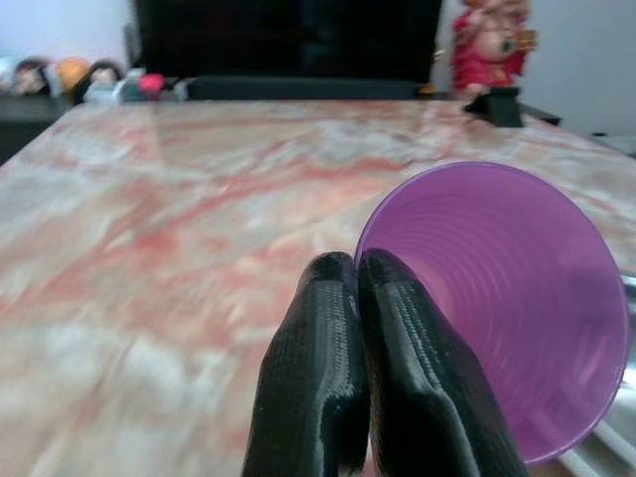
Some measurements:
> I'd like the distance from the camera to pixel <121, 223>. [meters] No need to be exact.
0.37
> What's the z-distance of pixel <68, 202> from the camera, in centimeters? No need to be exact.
41
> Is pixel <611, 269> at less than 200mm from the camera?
Yep.
